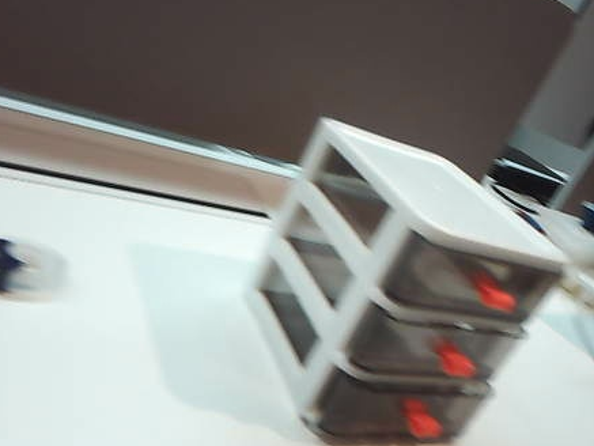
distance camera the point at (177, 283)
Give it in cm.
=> 47.8 centimeters
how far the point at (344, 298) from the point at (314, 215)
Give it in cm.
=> 7.0 centimeters
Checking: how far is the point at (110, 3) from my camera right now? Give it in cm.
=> 62.3 centimeters
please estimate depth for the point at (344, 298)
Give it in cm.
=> 37.8 centimeters
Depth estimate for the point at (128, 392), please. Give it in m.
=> 0.359 meters
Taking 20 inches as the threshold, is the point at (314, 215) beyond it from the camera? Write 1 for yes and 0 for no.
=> 0
